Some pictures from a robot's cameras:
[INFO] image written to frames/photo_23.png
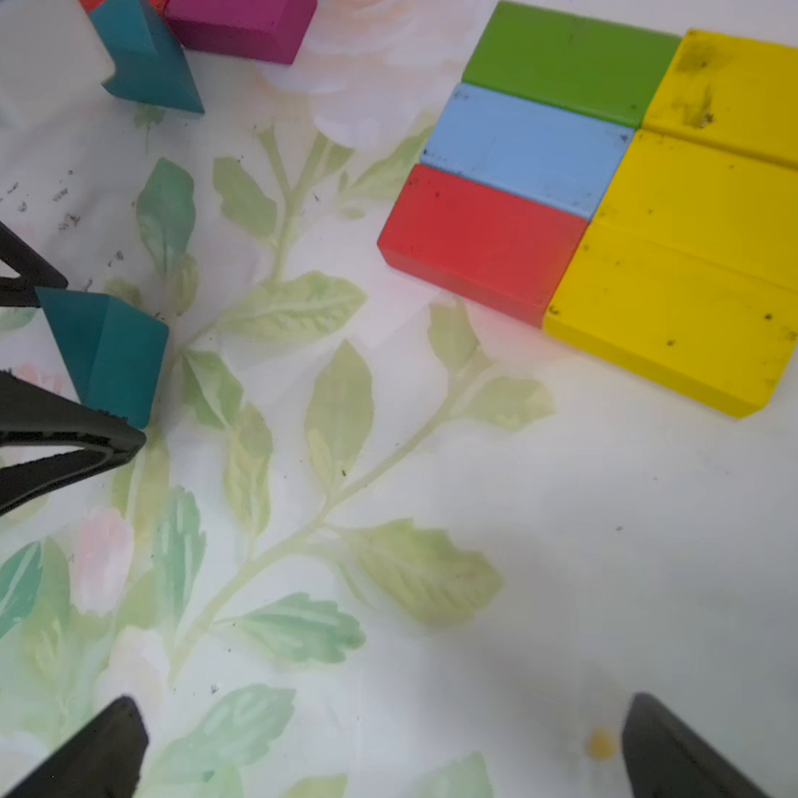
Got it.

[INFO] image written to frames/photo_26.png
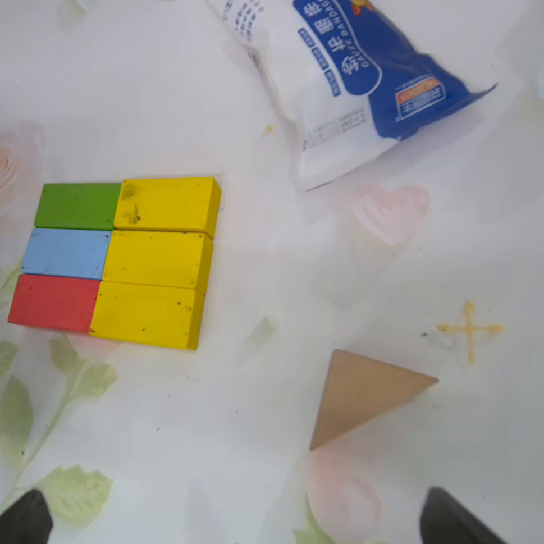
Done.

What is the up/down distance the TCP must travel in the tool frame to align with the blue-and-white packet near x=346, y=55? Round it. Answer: Move 4in up.
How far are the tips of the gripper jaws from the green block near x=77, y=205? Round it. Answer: Close to 8in.
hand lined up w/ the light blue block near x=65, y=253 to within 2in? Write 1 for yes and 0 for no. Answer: 0
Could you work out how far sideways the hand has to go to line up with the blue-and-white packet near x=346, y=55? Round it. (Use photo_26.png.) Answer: Best guess: 2in right.
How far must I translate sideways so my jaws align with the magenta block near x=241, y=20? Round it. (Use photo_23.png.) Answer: Roughly 2in left for the magenta block near x=241, y=20.
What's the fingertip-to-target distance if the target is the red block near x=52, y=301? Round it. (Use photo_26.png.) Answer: The gap is 7in.
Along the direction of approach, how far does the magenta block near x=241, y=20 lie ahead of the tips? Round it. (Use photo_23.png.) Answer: Around 7in forward.
